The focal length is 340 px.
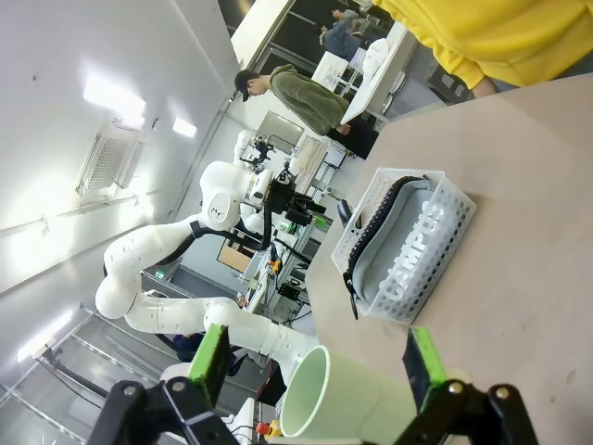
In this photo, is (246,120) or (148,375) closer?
(148,375)

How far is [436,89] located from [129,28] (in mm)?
2283

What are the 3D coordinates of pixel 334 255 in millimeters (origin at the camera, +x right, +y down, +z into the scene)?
(75, 54, 683)

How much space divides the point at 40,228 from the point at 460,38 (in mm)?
2802

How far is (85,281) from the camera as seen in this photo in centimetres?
319.0

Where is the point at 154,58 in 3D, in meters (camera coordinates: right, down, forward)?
(-1.268, -1.508, 2.537)

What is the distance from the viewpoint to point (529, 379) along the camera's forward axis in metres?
0.217

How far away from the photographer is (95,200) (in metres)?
2.814

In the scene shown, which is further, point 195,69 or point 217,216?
point 195,69

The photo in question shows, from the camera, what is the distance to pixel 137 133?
9.499ft

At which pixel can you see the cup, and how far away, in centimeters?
(347, 394), 23.6 centimeters

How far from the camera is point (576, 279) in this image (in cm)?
21.5

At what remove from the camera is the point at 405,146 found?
794 millimetres

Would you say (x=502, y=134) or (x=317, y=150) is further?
(x=317, y=150)

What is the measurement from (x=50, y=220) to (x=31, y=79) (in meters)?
1.208

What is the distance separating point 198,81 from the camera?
3.736 m

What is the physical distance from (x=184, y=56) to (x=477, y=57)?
10.939 ft

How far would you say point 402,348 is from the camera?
1.401 ft
